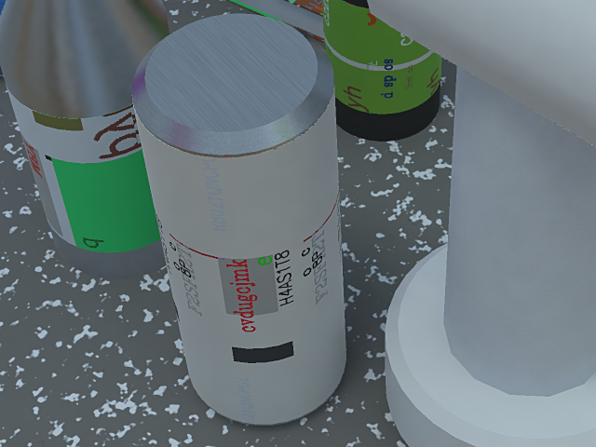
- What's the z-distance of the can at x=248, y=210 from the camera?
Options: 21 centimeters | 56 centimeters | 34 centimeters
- 34 centimeters
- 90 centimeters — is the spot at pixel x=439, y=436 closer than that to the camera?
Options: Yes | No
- Yes
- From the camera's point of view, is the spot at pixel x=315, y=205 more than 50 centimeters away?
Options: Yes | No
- No
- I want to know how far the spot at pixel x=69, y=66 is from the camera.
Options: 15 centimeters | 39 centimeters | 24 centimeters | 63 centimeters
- 39 centimeters
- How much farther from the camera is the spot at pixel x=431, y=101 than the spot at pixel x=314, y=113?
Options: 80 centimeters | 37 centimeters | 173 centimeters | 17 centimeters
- 17 centimeters
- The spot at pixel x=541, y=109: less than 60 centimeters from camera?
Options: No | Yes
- Yes
